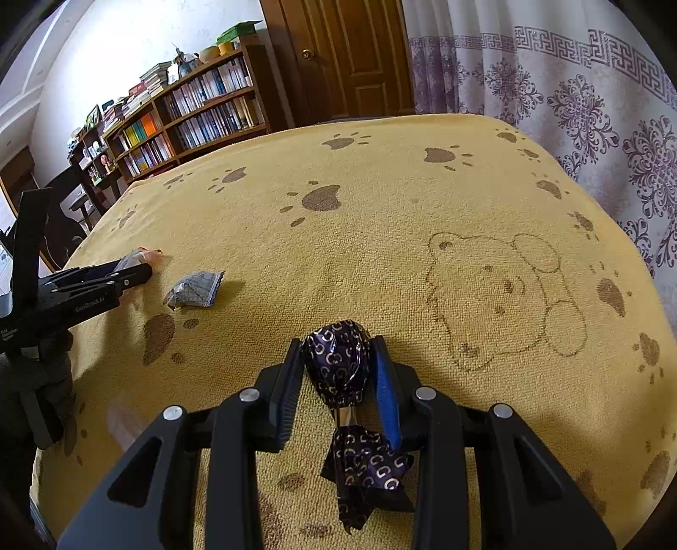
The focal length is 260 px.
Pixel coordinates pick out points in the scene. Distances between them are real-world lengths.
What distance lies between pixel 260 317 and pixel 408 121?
0.35m

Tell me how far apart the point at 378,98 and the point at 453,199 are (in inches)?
57.11

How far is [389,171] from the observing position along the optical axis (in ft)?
0.78

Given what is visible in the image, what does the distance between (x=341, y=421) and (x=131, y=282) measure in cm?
21.2

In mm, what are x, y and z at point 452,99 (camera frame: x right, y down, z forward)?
(495, -767, 835)

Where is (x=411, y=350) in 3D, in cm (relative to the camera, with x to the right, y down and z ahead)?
(3.7, 3.5, 12.1)

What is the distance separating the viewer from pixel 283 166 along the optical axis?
0.963 feet

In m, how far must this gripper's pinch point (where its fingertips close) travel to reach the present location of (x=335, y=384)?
0.03

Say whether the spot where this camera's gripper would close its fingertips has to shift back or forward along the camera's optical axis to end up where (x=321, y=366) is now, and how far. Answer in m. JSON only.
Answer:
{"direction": "back", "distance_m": 0.026}

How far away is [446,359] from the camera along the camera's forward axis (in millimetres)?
114

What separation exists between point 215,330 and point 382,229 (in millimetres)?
134

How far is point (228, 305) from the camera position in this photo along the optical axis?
0.538ft

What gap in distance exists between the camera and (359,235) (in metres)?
0.18

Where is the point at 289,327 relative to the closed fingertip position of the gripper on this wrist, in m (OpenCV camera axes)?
(-0.028, -0.009, 0.015)

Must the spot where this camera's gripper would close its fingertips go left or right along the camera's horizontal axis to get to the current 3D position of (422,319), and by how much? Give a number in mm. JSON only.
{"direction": "right", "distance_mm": 44}

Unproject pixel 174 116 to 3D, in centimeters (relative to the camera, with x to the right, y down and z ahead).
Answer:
(-112.6, -113.1, 128.9)

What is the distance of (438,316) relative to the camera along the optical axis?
130mm

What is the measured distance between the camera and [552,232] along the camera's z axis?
148mm

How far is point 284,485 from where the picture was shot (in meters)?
0.09

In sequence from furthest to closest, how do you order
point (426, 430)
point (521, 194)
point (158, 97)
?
point (158, 97), point (521, 194), point (426, 430)

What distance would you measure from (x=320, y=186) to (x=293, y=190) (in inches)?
1.07

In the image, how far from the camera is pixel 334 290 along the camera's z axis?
15.5 centimetres

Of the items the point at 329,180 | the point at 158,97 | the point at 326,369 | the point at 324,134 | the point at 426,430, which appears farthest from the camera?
the point at 158,97

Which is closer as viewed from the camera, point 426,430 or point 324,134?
point 426,430

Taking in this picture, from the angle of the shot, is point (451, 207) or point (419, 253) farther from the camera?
point (451, 207)

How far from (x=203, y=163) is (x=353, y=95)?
1.27 meters

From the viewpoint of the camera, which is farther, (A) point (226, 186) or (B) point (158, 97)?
(B) point (158, 97)
